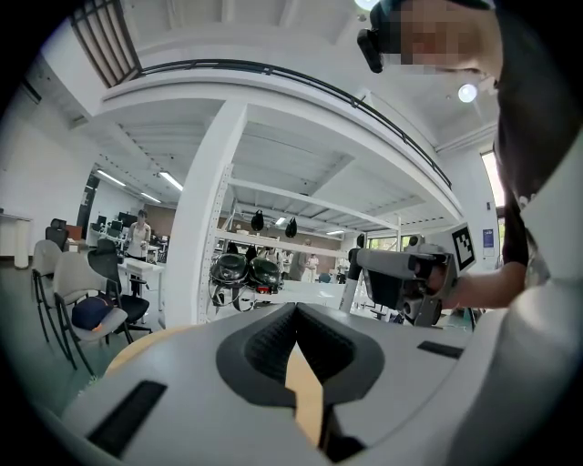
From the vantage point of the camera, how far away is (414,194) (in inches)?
91.33

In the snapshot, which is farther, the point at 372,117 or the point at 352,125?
the point at 372,117

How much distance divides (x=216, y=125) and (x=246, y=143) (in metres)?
1.09

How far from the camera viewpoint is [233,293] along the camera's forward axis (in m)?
0.92

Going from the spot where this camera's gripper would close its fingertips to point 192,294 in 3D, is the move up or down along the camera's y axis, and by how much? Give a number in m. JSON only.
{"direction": "down", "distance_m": 0.368}

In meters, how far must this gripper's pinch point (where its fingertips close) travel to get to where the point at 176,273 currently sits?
1.05

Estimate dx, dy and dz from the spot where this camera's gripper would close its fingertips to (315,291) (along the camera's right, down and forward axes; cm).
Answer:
(21.7, 53.8, 121.9)

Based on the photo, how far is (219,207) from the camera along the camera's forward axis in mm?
965

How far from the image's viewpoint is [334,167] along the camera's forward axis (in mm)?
2114

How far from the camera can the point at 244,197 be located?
136.6cm

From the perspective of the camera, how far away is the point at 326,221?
1859 mm

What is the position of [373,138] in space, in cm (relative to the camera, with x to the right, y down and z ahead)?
(98.2, -117.9, 136.1)

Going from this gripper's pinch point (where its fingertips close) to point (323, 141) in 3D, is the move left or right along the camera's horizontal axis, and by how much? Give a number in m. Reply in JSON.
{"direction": "right", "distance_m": 0.334}

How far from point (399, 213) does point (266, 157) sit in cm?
382.5

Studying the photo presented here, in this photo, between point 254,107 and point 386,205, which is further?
point 386,205

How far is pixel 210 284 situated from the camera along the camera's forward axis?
3.048 ft

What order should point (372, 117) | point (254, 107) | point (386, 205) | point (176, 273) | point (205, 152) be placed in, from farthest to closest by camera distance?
1. point (386, 205)
2. point (372, 117)
3. point (254, 107)
4. point (205, 152)
5. point (176, 273)

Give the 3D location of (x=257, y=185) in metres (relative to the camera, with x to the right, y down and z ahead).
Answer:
(-0.289, -0.390, 1.046)

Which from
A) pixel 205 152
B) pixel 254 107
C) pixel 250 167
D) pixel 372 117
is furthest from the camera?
pixel 250 167

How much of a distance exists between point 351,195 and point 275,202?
2.34 metres

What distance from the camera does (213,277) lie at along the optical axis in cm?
94.4

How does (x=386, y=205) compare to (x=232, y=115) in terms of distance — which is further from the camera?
(x=386, y=205)

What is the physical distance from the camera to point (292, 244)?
107.2 cm

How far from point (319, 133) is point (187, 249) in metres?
1.62

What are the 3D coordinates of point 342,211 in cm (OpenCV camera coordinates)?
(46.2, -21.2, 125.8)

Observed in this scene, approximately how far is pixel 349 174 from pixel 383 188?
2.916ft

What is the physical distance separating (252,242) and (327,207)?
2.365ft
